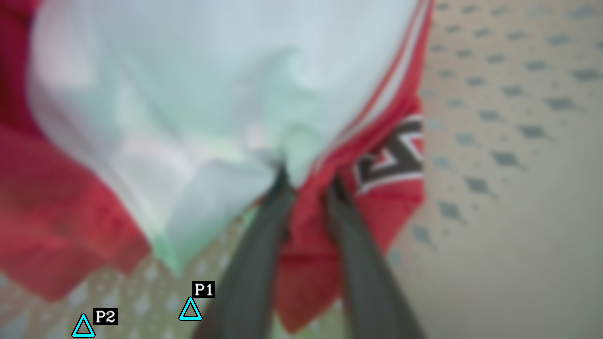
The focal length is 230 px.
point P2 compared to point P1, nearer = Point P2.
